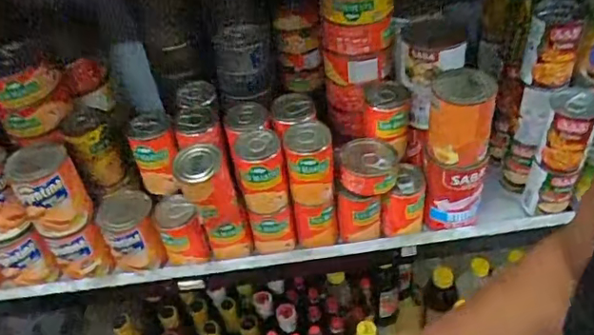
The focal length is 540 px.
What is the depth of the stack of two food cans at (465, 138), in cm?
61.9
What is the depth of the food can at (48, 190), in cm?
60.3
